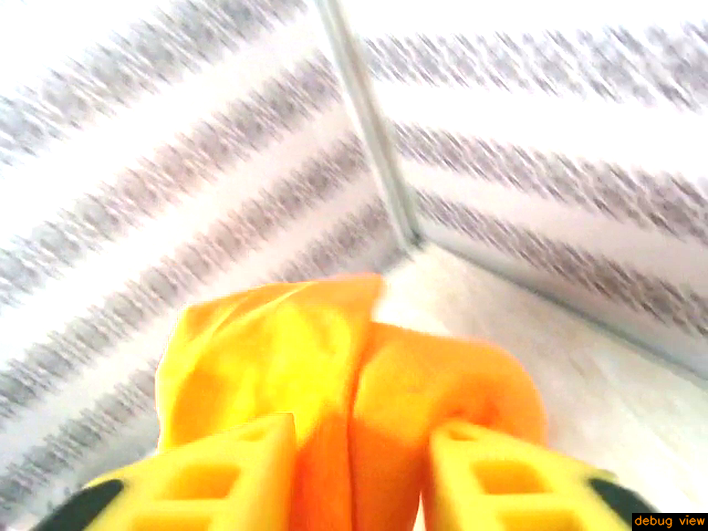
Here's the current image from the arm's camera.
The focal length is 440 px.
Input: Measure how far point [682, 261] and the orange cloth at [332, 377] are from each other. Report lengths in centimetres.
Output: Approximately 48.5 cm
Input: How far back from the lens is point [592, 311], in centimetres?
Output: Approximately 58.9 cm
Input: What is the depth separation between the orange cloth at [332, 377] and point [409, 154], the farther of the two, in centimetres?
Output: Approximately 63.5 cm
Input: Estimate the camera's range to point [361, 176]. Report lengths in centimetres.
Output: Approximately 77.3 cm
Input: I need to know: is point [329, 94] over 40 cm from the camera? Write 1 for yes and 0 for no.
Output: 1
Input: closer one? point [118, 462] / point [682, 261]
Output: Point [682, 261]
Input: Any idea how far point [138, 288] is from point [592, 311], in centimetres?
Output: Approximately 64.3 cm
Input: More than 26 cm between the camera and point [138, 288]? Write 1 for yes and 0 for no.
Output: 1
